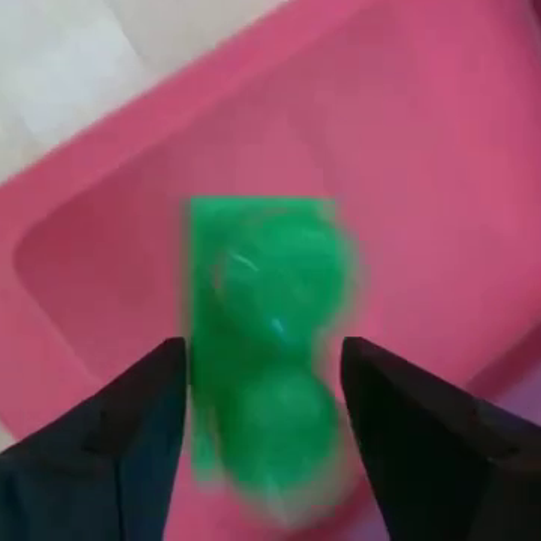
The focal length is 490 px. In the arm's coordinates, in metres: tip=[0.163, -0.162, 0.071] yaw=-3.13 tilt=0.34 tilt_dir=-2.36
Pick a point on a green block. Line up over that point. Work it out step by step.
Green block: at (260, 346)
Going straight down, the gripper lands at: (264, 355)
Error right in the picture: about -0.008 m
Error up in the picture: about 0.007 m
Picture right, in the arm's axes = (cos(yaw), sin(yaw)) = (cos(-3.13), sin(-3.13)) = (-1.000, -0.012)
Picture up, in the arm's axes = (-sin(yaw), cos(yaw)) = (0.012, -1.000)
Move = error right * picture right + error up * picture up = -0.008 * (-1.000, -0.012) + 0.007 * (0.012, -1.000) = (0.008, -0.007) m
Goal = tip + move = (0.163, -0.162) + (0.008, -0.007) = (0.171, -0.169) m
Distance to move = sqrt(0.008^2 + (-0.007)^2) = 0.011 m
Lined up already (within 0.02 m)? 0.011 < 0.02, so yes
